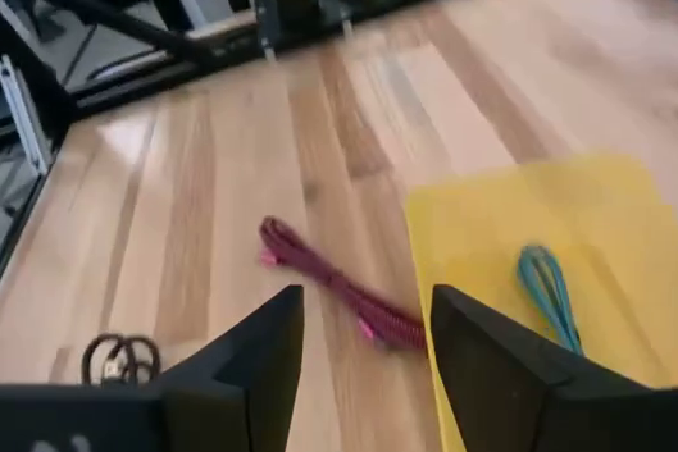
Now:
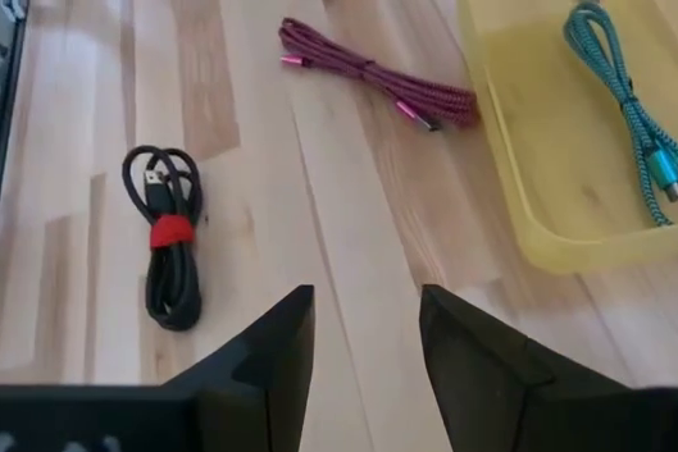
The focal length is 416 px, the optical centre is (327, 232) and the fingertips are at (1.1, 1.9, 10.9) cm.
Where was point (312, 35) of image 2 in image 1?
[289, 236]
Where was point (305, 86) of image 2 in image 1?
[278, 281]
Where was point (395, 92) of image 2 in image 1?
[357, 308]
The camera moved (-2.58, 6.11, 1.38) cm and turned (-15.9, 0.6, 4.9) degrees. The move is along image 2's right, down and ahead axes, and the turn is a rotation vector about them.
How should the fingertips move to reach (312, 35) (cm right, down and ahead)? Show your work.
Same point in image 1: (289, 236)
Lens distortion: small
Without the rotation = (289, 236) rotated by (15.9, -0.6, -4.9) degrees = (279, 122)
Parallax in y = 122 - 35 = 87 px
Pixels from centre = 122 - 232 = -110 px
Depth = (focal length · move down - pixels from centre · move ahead) / parallax = (416 · 6.11 - (-110) · 1.38) / 87 = (2541.76 - (-151.8)) / 87 = 2693.56 / 87 = 31.0 cm
Right of the camera = (x - centre x) · depth / focal length = (312 - 327) · 31.0 / 416 = -1.1 cm
Down from the camera = (y - centre y) · depth / focal length = (35 - 232) · 31.0 / 416 = -14.7 cm
From the fingertips = (right, down, depth) - fingertips = (-1.1, -14.7, 31.0) - (1.1, 1.9, 10.9) = (-2.2, -16.6, 20.1) cm
Between the fingers? no
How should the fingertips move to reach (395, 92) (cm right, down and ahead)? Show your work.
Same point in image 1: (357, 308)
Lens distortion: small
Without the rotation = (357, 308) rotated by (15.9, -0.6, -4.9) degrees = (354, 189)
Parallax in y = 189 - 92 = 97 px
Pixels from centre = 189 - 232 = -43 px
Depth = (focal length · move down - pixels from centre · move ahead) / parallax = (416 · 6.11 - (-43) · 1.38) / 97 = (2541.76 - (-59.34)) / 97 = 2601.1 / 97 = 26.8 cm
Right of the camera = (x - centre x) · depth / focal length = (395 - 327) · 26.8 / 416 = 4.4 cm
Down from the camera = (y - centre y) · depth / focal length = (92 - 232) · 26.8 / 416 = -9.0 cm
From the fingertips = (right, down, depth) - fingertips = (4.4, -9.0, 26.8) - (1.1, 1.9, 10.9) = (3.3, -10.9, 15.9) cm
Between the fingers? no
